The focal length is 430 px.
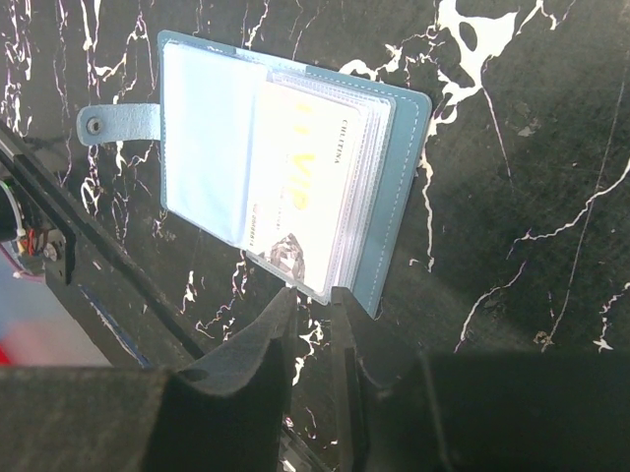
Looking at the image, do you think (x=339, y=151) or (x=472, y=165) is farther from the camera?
(x=339, y=151)

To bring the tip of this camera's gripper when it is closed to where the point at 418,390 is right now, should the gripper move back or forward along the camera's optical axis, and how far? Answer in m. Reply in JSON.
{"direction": "back", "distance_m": 0.107}

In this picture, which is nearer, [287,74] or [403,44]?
[403,44]

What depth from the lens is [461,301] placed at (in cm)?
17.2

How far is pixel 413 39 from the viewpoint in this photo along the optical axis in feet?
0.505

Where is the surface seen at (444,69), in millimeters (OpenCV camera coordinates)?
(46, -59, 150)

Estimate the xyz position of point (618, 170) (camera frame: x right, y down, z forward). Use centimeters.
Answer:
(9.2, -2.0, 12.7)

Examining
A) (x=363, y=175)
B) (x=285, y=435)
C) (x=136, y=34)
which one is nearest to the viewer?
(x=363, y=175)

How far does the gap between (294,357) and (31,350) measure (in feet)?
1.793

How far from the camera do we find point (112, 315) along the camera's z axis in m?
0.397

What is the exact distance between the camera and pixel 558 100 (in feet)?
0.432

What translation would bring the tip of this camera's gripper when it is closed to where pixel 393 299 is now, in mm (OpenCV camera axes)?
(36, 8, 43)

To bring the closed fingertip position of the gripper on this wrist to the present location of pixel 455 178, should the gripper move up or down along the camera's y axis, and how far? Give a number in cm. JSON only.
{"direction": "up", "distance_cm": 4.2}

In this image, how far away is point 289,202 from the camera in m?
0.208

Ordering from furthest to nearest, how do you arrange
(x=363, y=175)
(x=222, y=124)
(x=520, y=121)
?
(x=222, y=124) → (x=363, y=175) → (x=520, y=121)

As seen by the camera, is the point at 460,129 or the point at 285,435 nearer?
the point at 460,129

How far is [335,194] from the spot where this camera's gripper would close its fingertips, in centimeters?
5.7

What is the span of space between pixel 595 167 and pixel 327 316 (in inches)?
5.39

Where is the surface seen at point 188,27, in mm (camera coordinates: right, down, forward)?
(-66, -109, 223)

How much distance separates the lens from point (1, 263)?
0.575 metres

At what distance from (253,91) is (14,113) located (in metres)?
0.325

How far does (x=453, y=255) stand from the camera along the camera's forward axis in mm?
168

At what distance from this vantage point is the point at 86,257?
399 millimetres

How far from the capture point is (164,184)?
0.274 metres

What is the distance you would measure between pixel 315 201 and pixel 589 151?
10.9cm

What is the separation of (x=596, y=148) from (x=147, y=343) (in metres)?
0.355

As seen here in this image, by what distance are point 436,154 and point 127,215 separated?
0.248 metres
